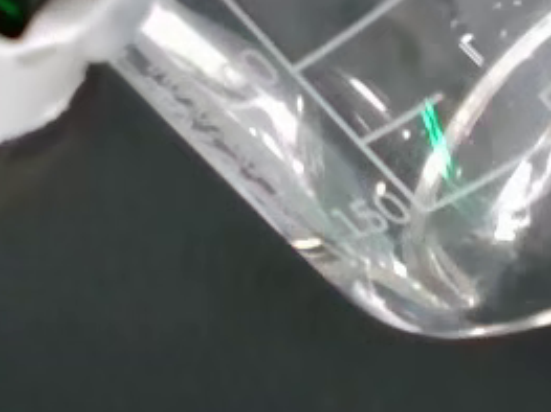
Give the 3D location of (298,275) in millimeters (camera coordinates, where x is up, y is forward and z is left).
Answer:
(-13, 244, -4)

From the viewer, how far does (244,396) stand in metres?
0.23

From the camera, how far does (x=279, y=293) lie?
0.24 meters

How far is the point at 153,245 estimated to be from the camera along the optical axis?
0.24 meters

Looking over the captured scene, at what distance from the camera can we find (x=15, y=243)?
22.9 centimetres

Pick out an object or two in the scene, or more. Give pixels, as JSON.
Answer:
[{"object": "held beaker", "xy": [493, 93]}]

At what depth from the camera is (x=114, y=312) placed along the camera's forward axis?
9.06 inches

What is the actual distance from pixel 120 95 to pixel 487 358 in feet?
0.28

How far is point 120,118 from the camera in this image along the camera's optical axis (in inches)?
9.65

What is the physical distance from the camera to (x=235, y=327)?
0.776 ft

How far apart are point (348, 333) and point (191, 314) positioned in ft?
0.10

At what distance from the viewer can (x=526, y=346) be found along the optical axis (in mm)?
253

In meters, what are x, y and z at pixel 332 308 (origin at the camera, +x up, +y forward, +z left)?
(-0.020, 0.244, -0.011)
